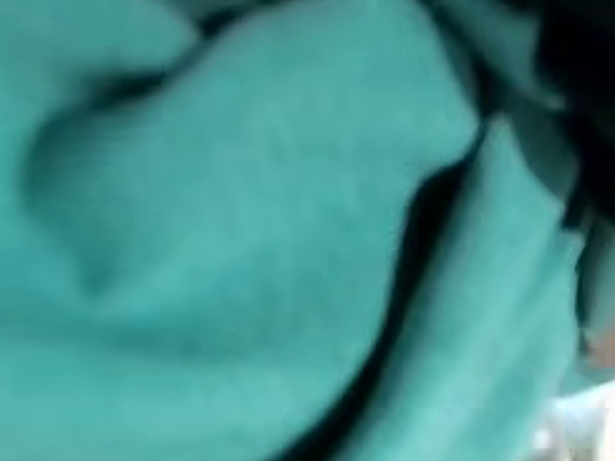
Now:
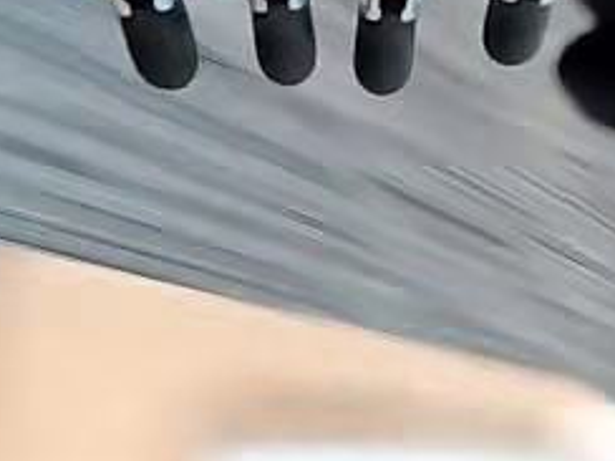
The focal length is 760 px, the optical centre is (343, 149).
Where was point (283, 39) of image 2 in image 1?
moved
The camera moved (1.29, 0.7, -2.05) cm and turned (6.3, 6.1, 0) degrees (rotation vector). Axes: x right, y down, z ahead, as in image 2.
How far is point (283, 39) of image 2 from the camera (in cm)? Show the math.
Match in image 1: it moved, so can't triangulate
Depth ≈ 17.0 cm
